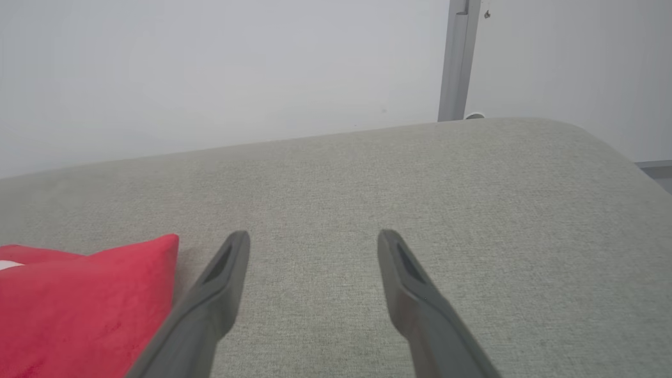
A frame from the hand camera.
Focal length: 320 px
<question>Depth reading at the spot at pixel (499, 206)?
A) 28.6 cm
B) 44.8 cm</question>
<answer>A)</answer>
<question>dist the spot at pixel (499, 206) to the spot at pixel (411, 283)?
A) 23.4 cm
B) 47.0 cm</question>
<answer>A)</answer>
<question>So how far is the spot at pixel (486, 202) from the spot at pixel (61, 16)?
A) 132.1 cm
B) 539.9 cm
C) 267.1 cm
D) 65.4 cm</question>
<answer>D)</answer>
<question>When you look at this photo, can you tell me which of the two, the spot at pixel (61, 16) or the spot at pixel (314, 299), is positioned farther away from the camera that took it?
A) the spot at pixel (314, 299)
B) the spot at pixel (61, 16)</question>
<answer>B)</answer>
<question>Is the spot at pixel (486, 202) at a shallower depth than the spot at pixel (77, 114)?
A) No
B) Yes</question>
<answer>B)</answer>
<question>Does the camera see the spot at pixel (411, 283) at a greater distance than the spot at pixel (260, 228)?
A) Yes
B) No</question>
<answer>B)</answer>
